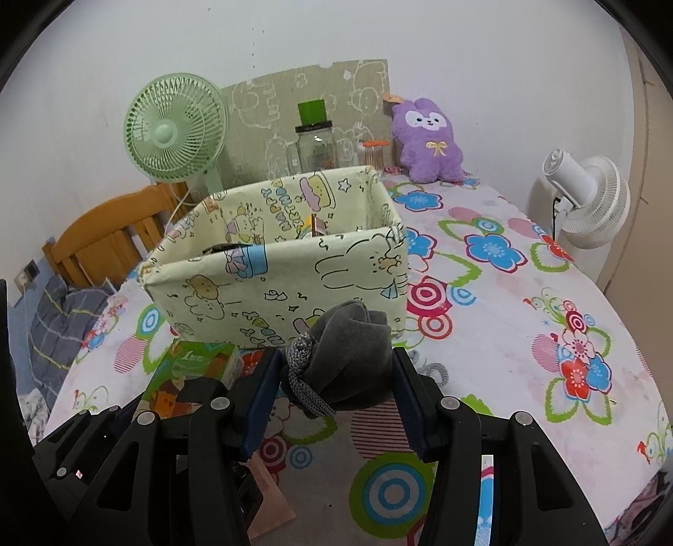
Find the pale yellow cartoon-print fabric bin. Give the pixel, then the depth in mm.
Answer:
(277,261), 148 mm

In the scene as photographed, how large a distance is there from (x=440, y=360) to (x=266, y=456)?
0.142 metres

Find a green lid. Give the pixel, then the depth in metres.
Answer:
(313, 113), 0.399 metres

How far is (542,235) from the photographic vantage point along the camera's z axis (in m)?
0.282

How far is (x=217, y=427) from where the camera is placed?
0.207 ft

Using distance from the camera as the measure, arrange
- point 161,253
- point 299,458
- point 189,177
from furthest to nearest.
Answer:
point 189,177
point 161,253
point 299,458

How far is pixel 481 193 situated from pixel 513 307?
0.984 ft

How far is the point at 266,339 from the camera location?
0.199 meters

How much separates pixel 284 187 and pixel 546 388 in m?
0.313

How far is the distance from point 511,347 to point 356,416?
0.443ft

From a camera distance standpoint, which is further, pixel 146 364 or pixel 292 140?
pixel 292 140

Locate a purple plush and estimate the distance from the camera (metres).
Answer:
[429,138], 0.428 metres

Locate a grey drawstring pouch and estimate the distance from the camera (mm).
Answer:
[349, 356], 102 mm

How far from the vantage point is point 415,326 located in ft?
0.684

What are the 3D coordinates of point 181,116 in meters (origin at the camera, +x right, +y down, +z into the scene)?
(-0.252, -0.283, 0.300)

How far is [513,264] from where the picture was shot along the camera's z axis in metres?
0.246

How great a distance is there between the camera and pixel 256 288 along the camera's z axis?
165 millimetres

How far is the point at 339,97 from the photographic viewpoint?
0.478 m

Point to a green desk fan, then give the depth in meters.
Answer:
(174,130), 0.312 meters

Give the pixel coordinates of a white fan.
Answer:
[589, 202]

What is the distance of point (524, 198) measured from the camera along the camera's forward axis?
61.5cm

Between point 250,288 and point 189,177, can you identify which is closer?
point 250,288

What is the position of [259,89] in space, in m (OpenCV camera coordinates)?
(-0.175, -0.463, 0.455)
